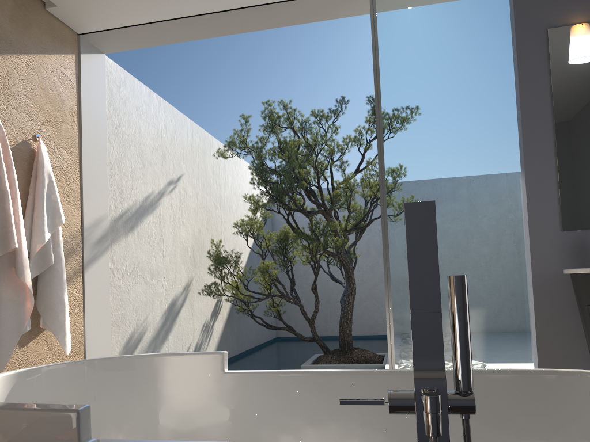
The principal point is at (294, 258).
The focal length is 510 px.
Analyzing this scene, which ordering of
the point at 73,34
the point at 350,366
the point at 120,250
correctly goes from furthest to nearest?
1. the point at 350,366
2. the point at 120,250
3. the point at 73,34

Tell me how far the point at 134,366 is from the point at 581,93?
9.84 feet

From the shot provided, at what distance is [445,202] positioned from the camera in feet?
11.1

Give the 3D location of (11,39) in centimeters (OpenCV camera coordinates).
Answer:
(-184, -142, 331)

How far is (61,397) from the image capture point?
1768 mm

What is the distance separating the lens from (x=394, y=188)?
3.45m

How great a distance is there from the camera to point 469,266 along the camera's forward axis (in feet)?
10.9

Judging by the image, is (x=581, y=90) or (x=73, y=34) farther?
(x=73, y=34)

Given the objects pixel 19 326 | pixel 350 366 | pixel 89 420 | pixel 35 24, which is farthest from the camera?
pixel 350 366

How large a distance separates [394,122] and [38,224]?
96.4 inches

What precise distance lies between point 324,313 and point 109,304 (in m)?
5.62

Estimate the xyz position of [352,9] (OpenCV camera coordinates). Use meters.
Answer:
(0.43, -1.86, 3.82)

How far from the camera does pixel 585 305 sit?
8.68ft

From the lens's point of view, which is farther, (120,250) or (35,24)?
(120,250)

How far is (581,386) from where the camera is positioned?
1600 mm

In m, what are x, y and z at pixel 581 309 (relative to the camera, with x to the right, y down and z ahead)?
(1.51, 0.27, 2.70)

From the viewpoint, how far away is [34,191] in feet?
11.1

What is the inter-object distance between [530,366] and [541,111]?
1601mm

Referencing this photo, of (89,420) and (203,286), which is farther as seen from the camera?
(203,286)

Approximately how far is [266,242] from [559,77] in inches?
163

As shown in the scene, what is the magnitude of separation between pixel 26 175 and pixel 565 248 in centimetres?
347

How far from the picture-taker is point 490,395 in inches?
66.4

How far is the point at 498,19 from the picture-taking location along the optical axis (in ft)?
11.0
